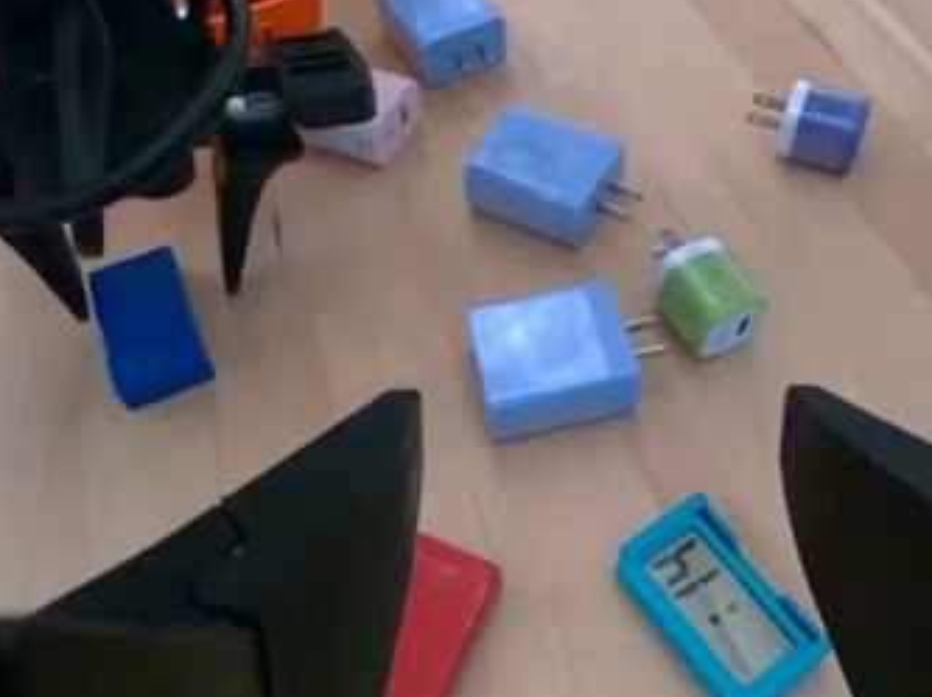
To reach the red block at (457, 583) in this image, which way should the blue plug block at (158, 362) go vertically?
A: up
B: down
Answer: B
Please say whether the blue plug block at (158, 362) is too wide for gripper fingers that open to 8.3 cm.
A: No
B: Yes
Answer: A
Which horizontal direction in the frame leads the blue plug block at (158, 362) to the red block at (457, 583)?
A: left
B: right
Answer: B
